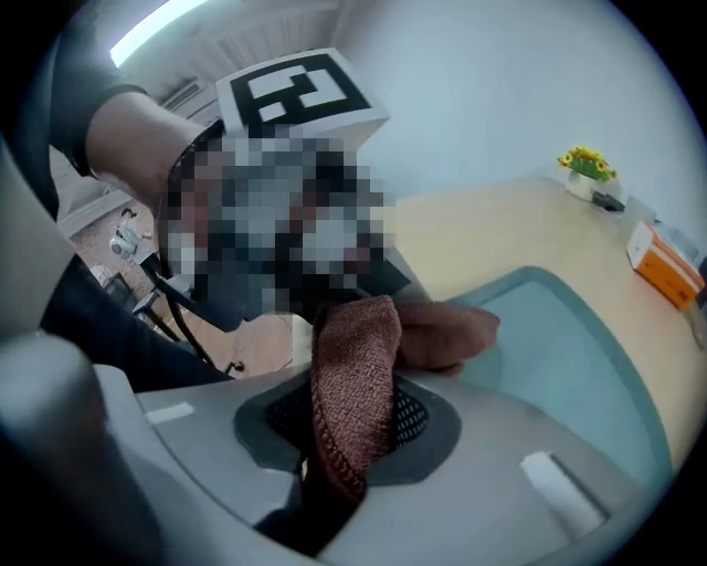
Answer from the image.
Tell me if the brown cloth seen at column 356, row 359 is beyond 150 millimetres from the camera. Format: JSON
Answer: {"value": false}
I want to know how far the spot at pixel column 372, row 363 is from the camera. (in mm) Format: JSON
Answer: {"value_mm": 65}
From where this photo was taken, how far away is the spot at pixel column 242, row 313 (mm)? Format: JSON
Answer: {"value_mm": 97}
